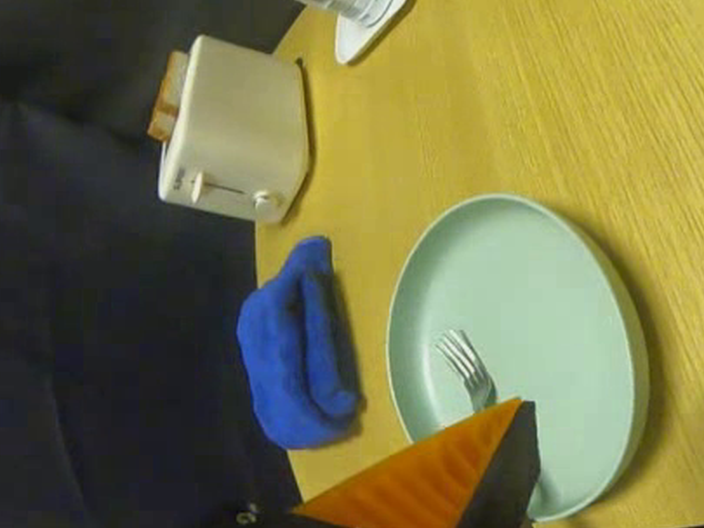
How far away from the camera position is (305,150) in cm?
58.0

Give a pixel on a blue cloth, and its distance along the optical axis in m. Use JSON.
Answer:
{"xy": [296, 348], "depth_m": 0.470}

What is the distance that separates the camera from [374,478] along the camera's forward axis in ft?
0.384

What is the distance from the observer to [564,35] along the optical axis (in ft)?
0.945

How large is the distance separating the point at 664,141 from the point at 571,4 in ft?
0.422

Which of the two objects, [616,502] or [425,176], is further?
[425,176]

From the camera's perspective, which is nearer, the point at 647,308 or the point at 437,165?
the point at 647,308

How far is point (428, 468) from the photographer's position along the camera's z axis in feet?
0.391

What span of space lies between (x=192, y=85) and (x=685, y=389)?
52.7 cm

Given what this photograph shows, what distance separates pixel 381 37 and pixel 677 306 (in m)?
0.397

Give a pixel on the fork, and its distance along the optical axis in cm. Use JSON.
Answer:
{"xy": [470, 365], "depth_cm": 33.1}

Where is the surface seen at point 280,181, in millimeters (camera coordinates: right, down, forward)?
(-75, -89, 577)

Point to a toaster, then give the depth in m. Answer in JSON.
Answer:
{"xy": [233, 129], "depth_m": 0.546}

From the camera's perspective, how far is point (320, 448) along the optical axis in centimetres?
55.0

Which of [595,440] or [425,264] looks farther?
[425,264]

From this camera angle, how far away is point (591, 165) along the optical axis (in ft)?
0.869

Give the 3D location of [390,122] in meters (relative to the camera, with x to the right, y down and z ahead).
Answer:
(0.027, -0.128, 0.451)

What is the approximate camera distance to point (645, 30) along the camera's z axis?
23.6 centimetres

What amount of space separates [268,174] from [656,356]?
1.412ft

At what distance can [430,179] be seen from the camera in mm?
391
